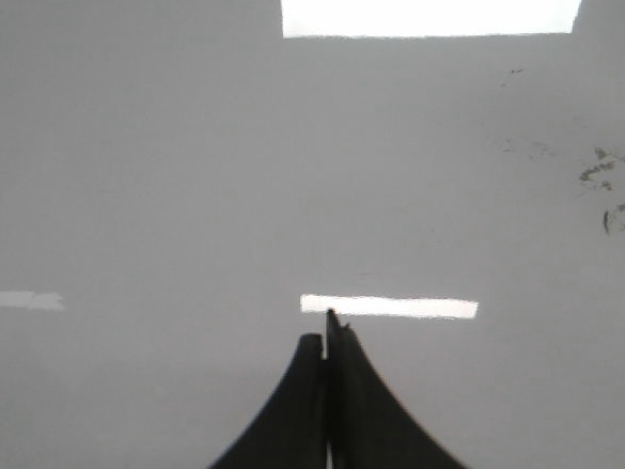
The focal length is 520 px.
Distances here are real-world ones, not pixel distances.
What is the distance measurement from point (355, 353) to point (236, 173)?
27.5 cm

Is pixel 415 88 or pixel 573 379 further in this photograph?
pixel 415 88

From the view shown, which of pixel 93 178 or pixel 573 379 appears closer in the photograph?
pixel 573 379

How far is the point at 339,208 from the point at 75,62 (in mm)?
226

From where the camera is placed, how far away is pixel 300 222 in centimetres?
35.1

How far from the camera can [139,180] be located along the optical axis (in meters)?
0.369

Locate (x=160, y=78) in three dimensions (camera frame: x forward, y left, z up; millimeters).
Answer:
(384, 110, 113)

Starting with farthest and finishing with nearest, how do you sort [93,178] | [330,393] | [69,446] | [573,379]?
[93,178]
[69,446]
[573,379]
[330,393]

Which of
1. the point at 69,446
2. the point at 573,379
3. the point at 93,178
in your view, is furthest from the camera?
the point at 93,178

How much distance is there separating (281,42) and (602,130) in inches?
8.98

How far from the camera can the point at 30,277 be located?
365 millimetres

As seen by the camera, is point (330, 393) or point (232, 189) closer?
point (330, 393)

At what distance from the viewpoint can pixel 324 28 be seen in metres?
0.377

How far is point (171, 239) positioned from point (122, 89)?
12.0 centimetres

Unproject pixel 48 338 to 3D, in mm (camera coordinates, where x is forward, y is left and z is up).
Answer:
(355, 174, -68)

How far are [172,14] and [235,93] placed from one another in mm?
81

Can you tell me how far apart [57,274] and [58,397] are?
8.1 cm

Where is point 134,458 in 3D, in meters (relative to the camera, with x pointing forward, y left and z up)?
(0.334, 0.111, -0.140)

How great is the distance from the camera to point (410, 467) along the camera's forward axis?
2.61 inches

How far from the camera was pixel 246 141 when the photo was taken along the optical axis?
36.7 centimetres

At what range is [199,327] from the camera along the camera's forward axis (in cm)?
34.5

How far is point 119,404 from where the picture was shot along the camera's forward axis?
34.1 centimetres

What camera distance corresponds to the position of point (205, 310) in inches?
13.65
